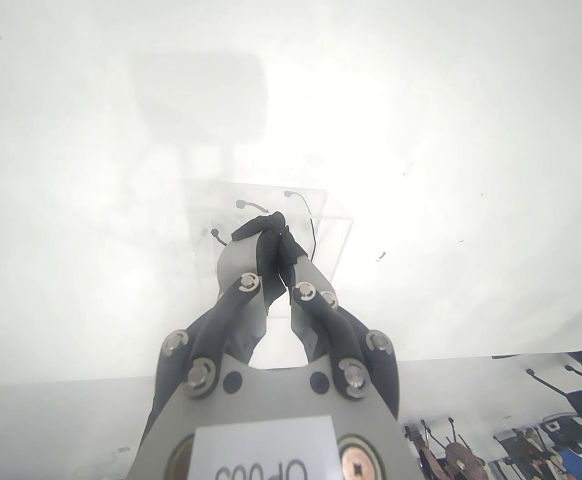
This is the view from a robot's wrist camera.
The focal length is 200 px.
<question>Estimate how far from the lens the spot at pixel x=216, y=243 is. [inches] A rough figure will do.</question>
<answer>7 inches.</answer>
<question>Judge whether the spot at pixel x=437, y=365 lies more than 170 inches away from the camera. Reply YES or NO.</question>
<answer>NO.</answer>
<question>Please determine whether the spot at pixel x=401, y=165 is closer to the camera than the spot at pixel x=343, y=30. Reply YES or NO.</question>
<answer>NO.</answer>
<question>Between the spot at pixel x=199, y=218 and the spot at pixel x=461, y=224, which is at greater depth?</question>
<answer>The spot at pixel x=461, y=224.</answer>
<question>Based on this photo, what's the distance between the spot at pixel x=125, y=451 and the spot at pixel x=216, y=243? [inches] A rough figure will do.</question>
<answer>152 inches.</answer>
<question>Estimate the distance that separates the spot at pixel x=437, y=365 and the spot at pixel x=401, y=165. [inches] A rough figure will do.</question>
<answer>103 inches.</answer>
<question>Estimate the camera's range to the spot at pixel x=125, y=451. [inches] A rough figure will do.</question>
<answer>96 inches.</answer>
